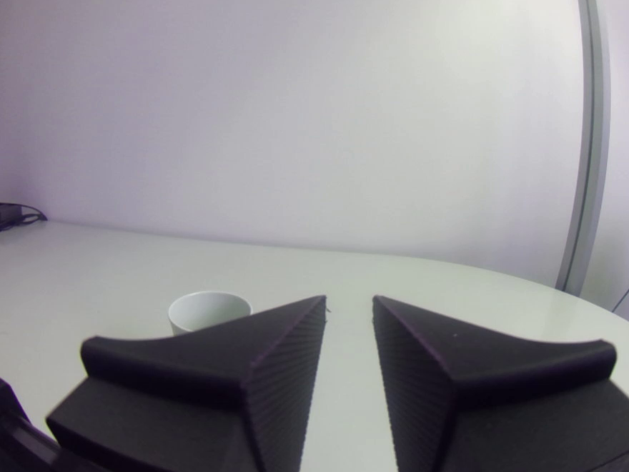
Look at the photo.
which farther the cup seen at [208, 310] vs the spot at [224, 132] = the spot at [224, 132]
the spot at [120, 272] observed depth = 567 millimetres
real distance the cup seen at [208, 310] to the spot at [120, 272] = 376 millimetres
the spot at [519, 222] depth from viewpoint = 759 millimetres
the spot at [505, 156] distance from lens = 717 millimetres
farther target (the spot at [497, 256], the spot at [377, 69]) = the spot at [497, 256]
